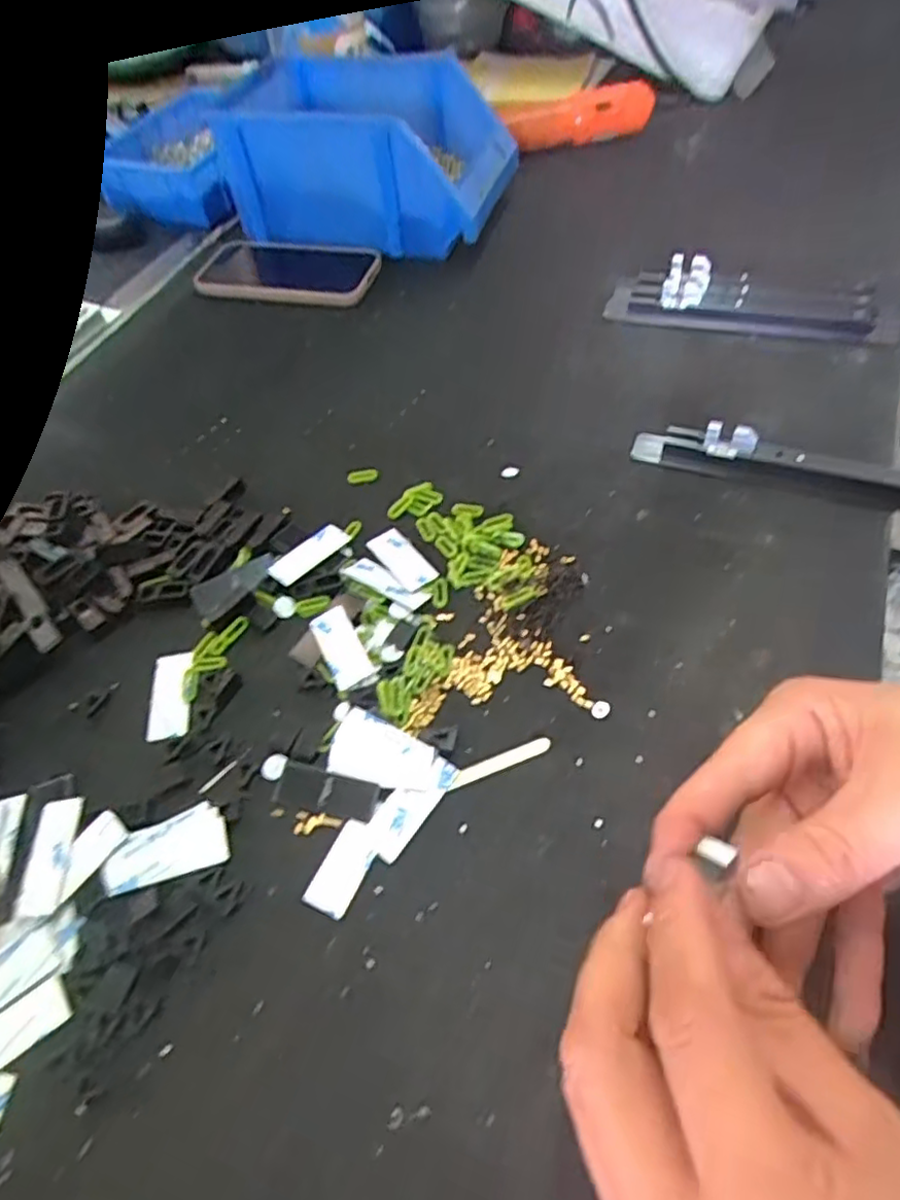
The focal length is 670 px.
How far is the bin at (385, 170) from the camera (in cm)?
60.8
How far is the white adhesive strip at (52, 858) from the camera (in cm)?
30.3
